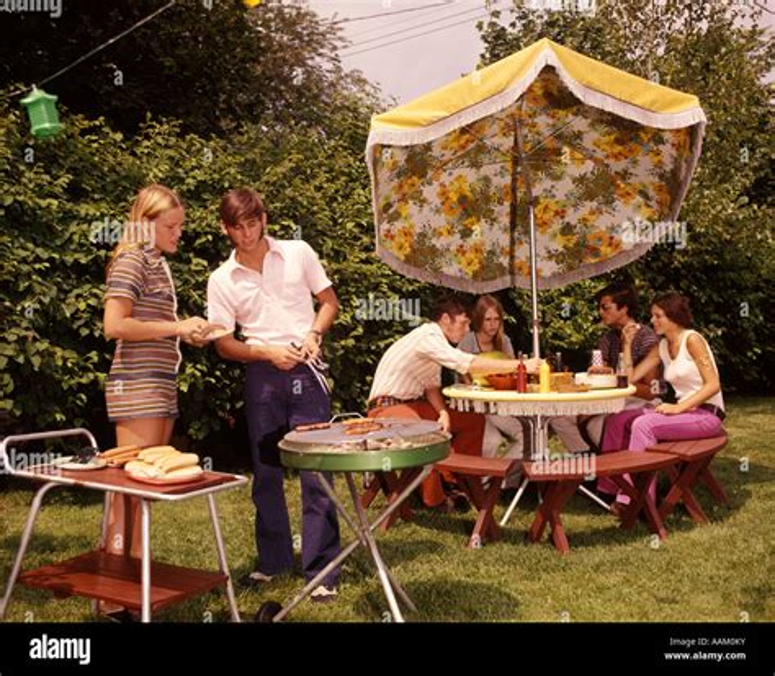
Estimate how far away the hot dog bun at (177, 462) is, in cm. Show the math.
Opposite edges: (155, 465), (198, 456)
True size ≈ 17.8 cm
Apparent size = √((198 − 155)² + (465 − 456)²) = 44 px
Focal length ≈ 930 px
Depth = focal length × true size / apparent size = 930 × 17.8 / 44 = 376.2 cm
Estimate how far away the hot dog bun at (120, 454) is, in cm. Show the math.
Opposite edges: (99, 455), (141, 450)
True size ≈ 18.7 cm
Apparent size = √((141 − 99)² + (455 − 450)²) = 42 px
Depth = focal length × true size / apparent size = 930 × 18.7 / 42 = 414.1 cm
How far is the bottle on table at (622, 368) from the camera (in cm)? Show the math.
Opposite edges: (620, 352), (623, 388)
True size ≈ 24.8 cm
Apparent size = √((623 − 620)² + (388 − 352)²) = 36 px
Depth = focal length × true size / apparent size = 930 × 24.8 / 36 = 640.7 cm
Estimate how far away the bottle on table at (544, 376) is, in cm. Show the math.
Opposite edges: (544, 359), (545, 392)
True size ≈ 21.9 cm
Apparent size = √((545 − 544)² + (392 − 359)²) = 33 px
Depth = focal length × true size / apparent size = 930 × 21.9 / 33 = 617.2 cm
